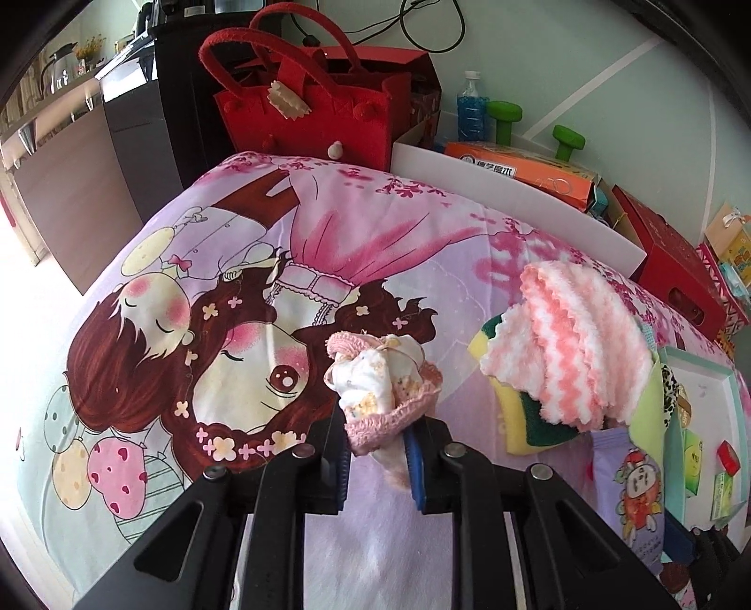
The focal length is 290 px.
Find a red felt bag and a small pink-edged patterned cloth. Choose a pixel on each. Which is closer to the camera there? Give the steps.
Red felt bag: pixel (358, 109), depth: about 27.3 cm
Small pink-edged patterned cloth: pixel (384, 382), depth: about 9.0 cm
Depths: 9.0 < 27.3
Closer: small pink-edged patterned cloth
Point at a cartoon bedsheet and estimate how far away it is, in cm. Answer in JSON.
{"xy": [194, 361], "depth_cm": 17.2}
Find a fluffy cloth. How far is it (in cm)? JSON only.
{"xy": [572, 348], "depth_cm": 13.1}
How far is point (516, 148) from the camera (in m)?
0.40
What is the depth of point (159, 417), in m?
0.15
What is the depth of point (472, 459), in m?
0.07
